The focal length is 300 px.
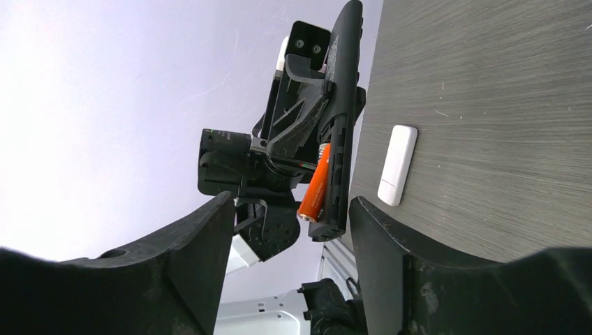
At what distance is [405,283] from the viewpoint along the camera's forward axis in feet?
0.240

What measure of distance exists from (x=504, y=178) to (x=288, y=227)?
0.247 meters

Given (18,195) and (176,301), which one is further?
(18,195)

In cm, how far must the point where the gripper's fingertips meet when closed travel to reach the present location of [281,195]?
20.4

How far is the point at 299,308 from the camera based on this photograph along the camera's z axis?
1.434ft

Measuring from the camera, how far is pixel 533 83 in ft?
1.022

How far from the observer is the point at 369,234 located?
0.351 feet

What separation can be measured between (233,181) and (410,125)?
1.063 feet

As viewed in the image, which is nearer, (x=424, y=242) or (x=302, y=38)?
(x=424, y=242)

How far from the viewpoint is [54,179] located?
0.626 meters

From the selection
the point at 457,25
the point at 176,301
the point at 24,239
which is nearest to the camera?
the point at 176,301

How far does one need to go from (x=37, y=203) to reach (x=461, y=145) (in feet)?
2.627

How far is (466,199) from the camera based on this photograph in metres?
0.376

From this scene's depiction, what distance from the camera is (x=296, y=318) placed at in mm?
424

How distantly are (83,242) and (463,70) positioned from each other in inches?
31.38

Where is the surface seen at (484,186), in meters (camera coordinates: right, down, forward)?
(0.220, 0.021, 0.353)

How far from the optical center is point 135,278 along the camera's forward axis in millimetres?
58

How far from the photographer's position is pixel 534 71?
312 mm

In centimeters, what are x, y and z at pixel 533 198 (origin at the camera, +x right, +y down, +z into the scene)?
(23.5, 3.0, 29.7)

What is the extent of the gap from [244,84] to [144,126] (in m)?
0.237

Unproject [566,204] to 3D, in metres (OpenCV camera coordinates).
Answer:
(0.242, 0.033, 0.269)

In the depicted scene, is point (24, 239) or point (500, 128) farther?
point (24, 239)

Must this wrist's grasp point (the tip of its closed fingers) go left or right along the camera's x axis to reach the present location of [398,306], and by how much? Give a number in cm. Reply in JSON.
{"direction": "right", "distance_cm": 2.9}

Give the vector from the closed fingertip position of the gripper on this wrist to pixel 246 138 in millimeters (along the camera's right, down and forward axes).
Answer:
(-53, -49, 179)

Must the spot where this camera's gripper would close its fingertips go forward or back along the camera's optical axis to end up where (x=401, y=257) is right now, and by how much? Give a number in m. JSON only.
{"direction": "back", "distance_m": 0.073}

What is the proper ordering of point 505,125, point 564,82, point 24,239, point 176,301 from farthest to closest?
point 24,239, point 505,125, point 564,82, point 176,301

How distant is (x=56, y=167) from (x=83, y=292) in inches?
29.29
